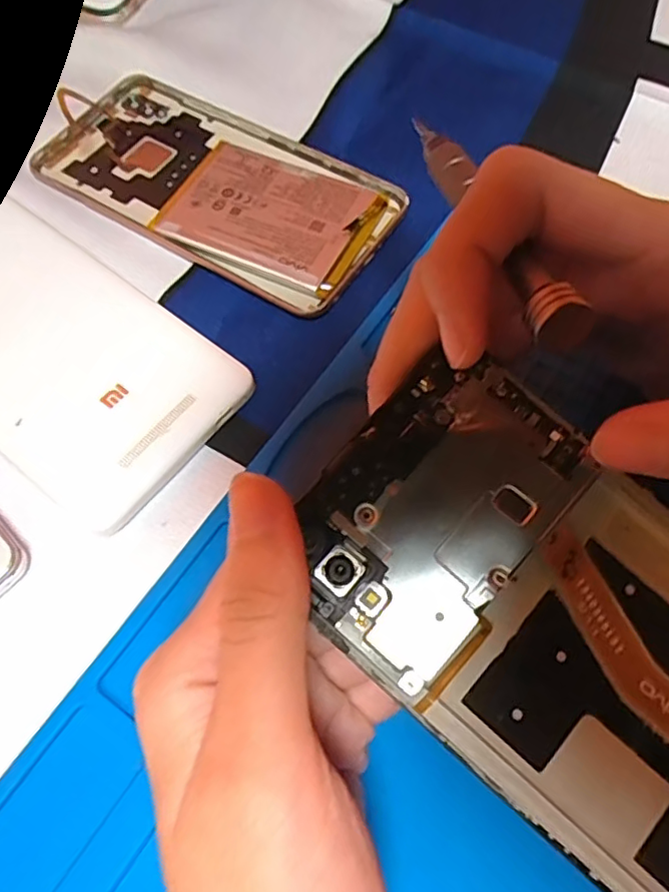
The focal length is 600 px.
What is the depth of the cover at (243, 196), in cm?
25.4
